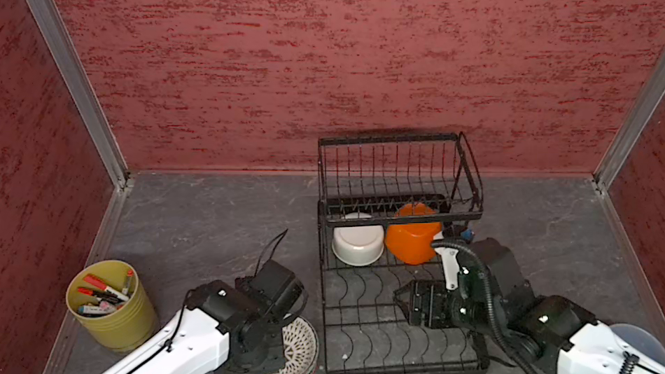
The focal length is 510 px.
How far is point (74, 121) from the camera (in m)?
1.083
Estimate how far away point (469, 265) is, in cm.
61.6
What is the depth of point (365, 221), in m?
0.830
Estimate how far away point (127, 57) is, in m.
1.032
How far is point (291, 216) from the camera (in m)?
1.163
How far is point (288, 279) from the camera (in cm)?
66.5
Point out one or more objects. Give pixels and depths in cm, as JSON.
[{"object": "yellow-green pen cup", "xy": [107, 298], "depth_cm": 90.4}]
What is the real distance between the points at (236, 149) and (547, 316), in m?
0.849
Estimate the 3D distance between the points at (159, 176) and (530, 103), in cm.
88.0
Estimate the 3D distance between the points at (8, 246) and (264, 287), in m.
0.510
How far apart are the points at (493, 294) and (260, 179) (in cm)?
76.0
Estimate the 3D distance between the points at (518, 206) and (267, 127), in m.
0.612
